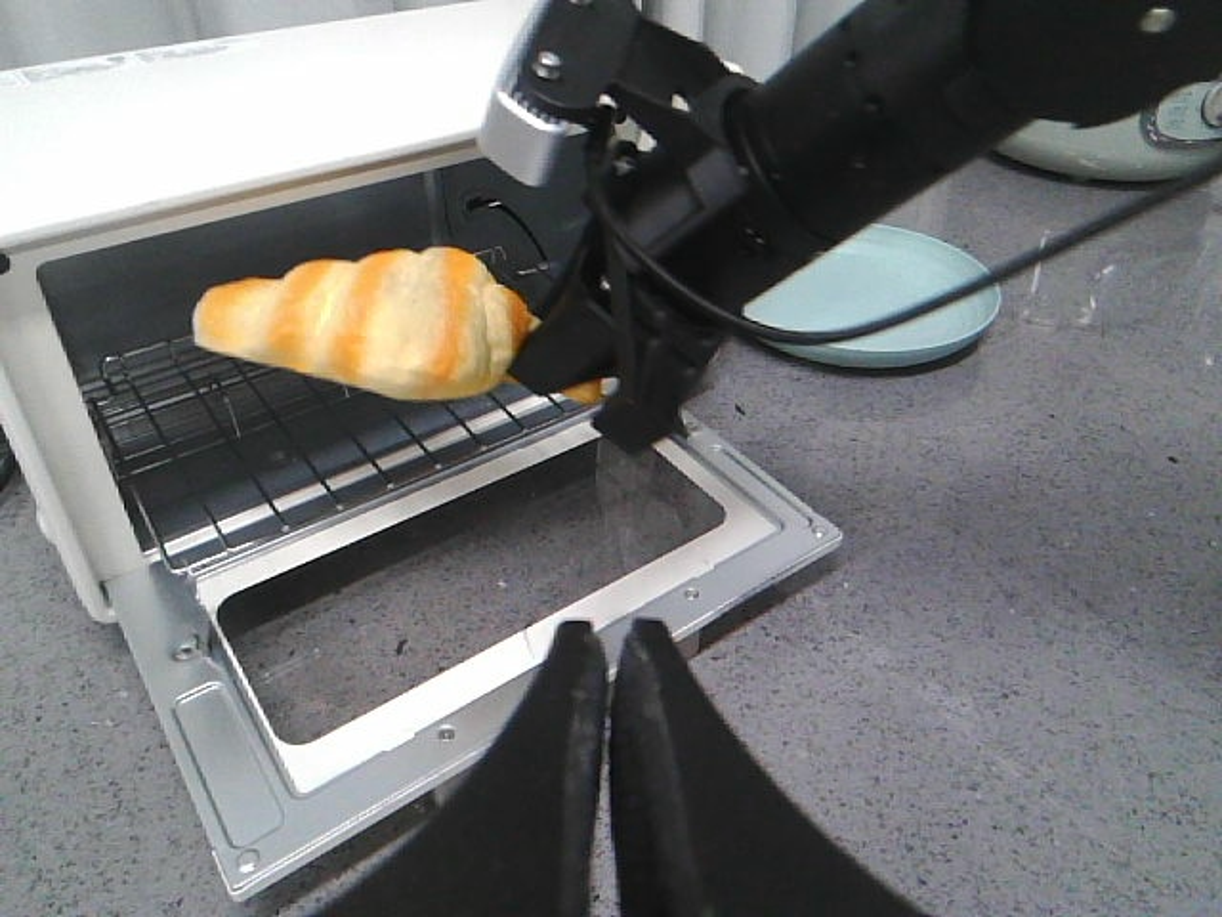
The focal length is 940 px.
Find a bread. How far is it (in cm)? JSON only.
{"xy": [413, 325], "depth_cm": 35.3}
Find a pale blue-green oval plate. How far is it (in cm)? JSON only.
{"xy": [884, 268], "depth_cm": 72.0}
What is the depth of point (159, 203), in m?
0.326
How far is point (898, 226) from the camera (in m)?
0.797
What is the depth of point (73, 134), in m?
0.371
